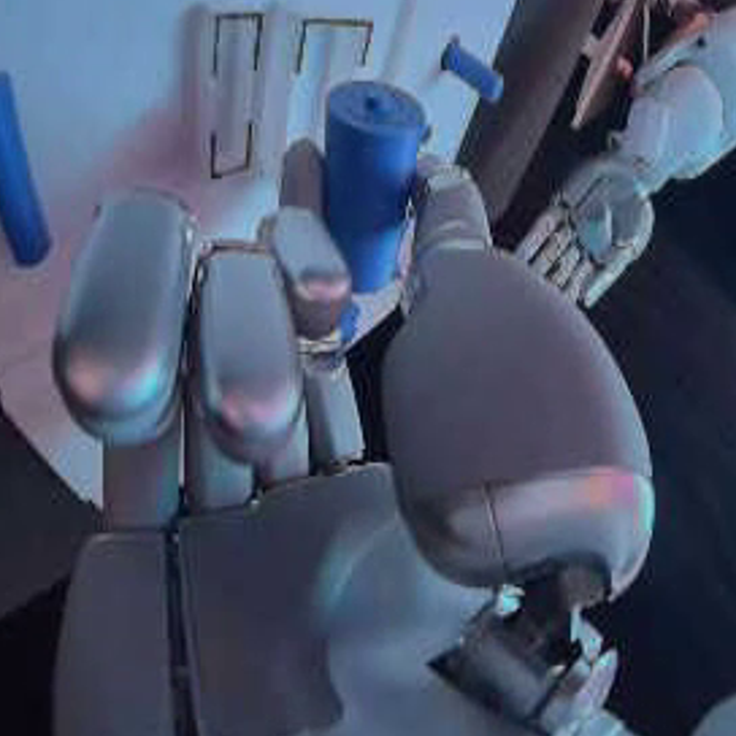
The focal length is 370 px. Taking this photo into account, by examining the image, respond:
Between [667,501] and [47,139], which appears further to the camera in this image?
[667,501]

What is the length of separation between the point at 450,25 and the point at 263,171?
0.15m

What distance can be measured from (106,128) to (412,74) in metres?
0.17

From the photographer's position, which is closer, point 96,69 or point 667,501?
point 96,69

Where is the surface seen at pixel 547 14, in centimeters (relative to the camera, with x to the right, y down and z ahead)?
(20.6, -29.9, 28.9)

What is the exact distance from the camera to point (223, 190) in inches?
5.85

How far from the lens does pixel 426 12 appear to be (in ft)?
0.54

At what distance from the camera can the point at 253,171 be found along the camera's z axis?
0.15 meters

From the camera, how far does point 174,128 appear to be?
112 millimetres

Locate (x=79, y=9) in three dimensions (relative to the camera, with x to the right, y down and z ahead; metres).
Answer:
(-0.084, -0.076, 0.061)

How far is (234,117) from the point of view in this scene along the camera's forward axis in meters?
0.12

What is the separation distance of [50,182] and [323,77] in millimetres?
120

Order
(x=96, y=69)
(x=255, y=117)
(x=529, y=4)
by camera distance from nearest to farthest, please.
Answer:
(x=96, y=69) < (x=255, y=117) < (x=529, y=4)

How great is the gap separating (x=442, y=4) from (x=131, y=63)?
18.0 centimetres

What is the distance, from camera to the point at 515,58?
29.5 centimetres

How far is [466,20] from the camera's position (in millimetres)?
196

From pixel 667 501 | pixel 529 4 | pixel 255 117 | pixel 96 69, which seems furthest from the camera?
pixel 667 501

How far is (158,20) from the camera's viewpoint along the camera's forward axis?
0.265 feet

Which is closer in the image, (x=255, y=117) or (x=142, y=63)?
(x=142, y=63)

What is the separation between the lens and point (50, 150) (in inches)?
3.18

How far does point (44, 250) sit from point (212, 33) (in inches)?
3.29

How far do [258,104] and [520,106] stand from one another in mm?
410

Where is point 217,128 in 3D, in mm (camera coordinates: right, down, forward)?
(-61, -74, 123)
